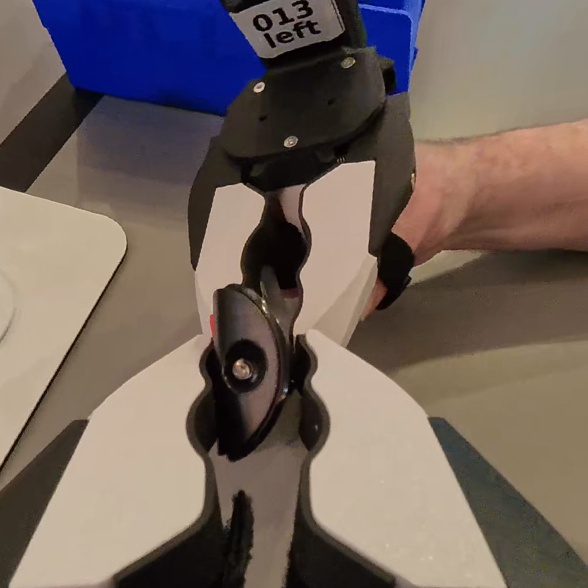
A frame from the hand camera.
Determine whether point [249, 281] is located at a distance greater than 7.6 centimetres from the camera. Yes.
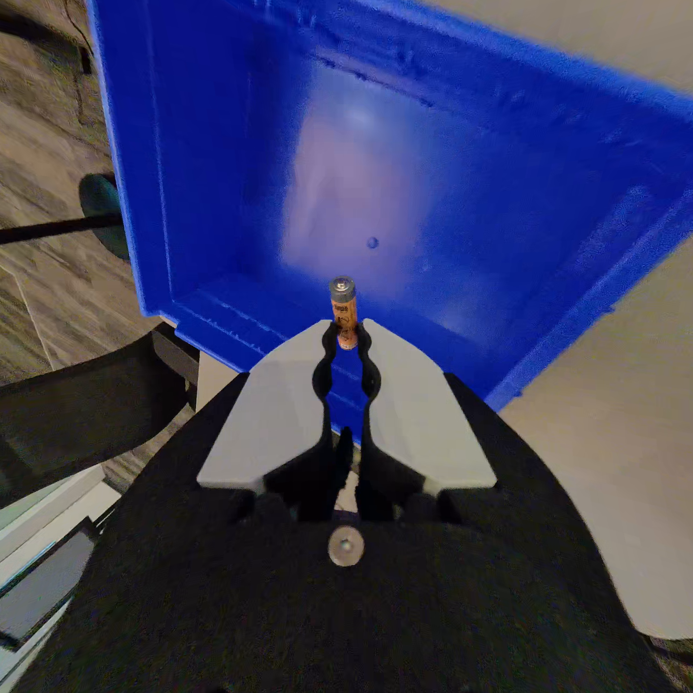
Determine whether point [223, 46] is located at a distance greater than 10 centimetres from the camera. Yes.
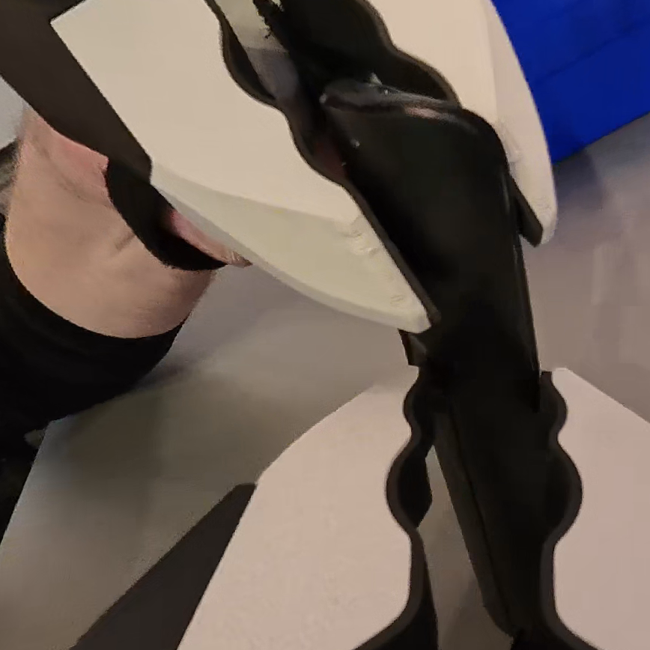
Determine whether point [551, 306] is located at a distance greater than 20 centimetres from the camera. Yes.
